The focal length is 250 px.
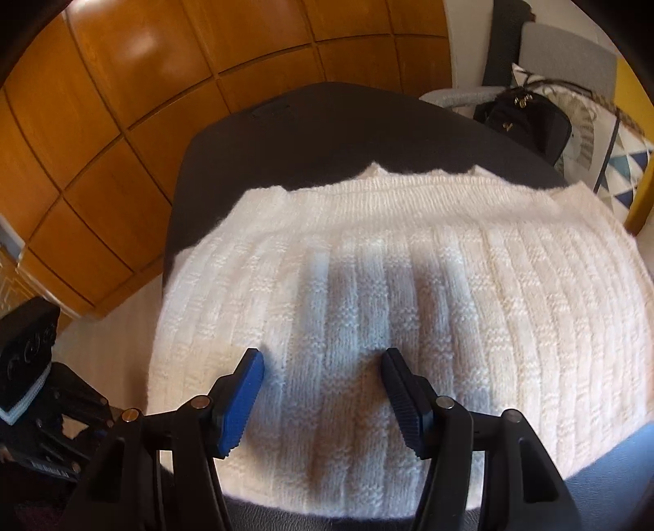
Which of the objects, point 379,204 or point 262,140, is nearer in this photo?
point 379,204

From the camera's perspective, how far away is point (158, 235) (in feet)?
3.039

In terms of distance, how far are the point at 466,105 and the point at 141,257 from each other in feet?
4.505

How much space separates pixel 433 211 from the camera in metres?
0.169

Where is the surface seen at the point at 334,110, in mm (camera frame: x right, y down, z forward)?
(29, -376, 442)

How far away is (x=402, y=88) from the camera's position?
86.2cm

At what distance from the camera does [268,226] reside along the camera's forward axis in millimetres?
197

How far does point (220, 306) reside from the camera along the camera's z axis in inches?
6.09

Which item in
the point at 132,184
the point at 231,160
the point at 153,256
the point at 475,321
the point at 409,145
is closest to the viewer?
the point at 475,321

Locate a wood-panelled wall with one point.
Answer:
[122, 101]

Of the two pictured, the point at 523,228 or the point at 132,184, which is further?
the point at 132,184

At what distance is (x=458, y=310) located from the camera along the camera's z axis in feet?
0.385

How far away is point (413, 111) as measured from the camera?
14.60 inches

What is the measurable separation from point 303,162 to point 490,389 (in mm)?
339

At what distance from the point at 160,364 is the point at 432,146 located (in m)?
0.388

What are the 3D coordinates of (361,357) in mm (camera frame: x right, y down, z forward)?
(20, 34, 118)

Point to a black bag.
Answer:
(522, 118)

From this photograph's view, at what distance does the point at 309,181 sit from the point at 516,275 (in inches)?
9.80

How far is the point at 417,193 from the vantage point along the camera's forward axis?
186 mm

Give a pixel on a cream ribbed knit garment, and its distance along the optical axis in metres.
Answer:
(393, 311), 0.129 metres
